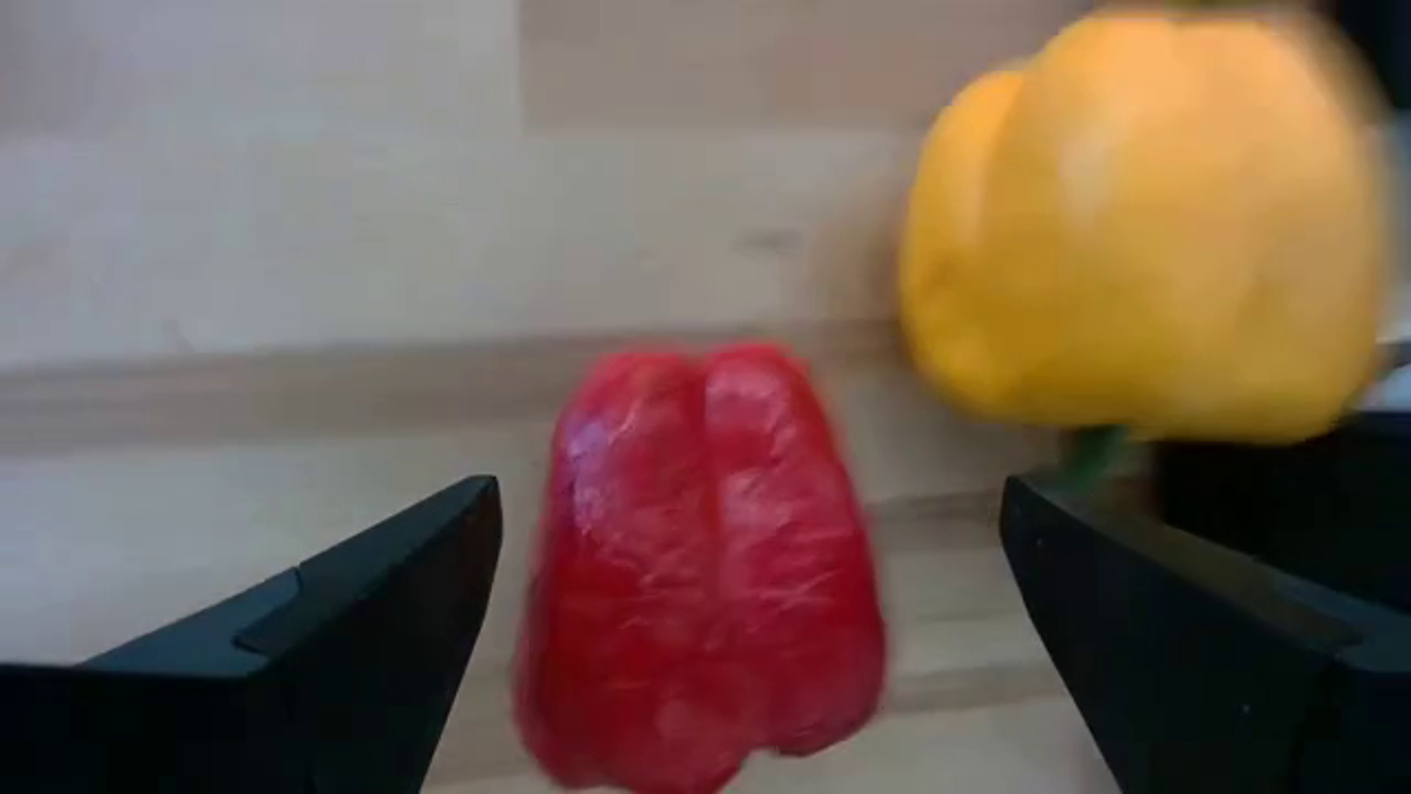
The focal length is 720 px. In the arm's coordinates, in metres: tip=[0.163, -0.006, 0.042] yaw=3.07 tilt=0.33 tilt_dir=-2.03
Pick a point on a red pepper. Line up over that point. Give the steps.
Red pepper: at (706, 561)
Where the gripper would land: (774, 519)
Gap right in the picture ~ -0.011 m
Gap up in the picture ~ -0.006 m
Picture right, in the arm's axes = (cos(yaw), sin(yaw)) = (cos(3.07), sin(3.07)) = (-0.997, 0.072)
Picture up, in the arm's axes = (-sin(yaw), cos(yaw)) = (-0.072, -0.997)
Move = gap right * picture right + gap up * picture up = -0.011 * (-0.997, 0.072) + (-0.006) * (-0.072, -0.997) = (0.011, 0.005) m
Goal = tip + move = (0.163, -0.006) + (0.011, 0.005) = (0.174, -0.001) m
Length of the move = sqrt(0.011**2 + 0.005**2) = 0.012 m
Lined up to begin with (within 0.02 m)? 0.012 < 0.02, so yes
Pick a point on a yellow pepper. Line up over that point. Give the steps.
Yellow pepper: at (1149, 221)
Where the gripper would land: (774, 519)
Gap right in the picture ~ 0.059 m
Gap up in the picture ~ 0.046 m
Picture right, in the arm's axes = (cos(yaw), sin(yaw)) = (cos(3.07), sin(3.07)) = (-0.997, 0.072)
Picture up, in the arm's axes = (-sin(yaw), cos(yaw)) = (-0.072, -0.997)
Move = gap right * picture right + gap up * picture up = 0.059 * (-0.997, 0.072) + 0.046 * (-0.072, -0.997) = (-0.062, -0.042) m
Goal = tip + move = (0.163, -0.006) + (-0.062, -0.042) = (0.101, -0.048) m
Length of the move = sqrt((-0.062)**2 + (-0.042)**2) = 0.075 m
Lined up to begin with (within 0.02 m)? 0.075 >= 0.02, so no
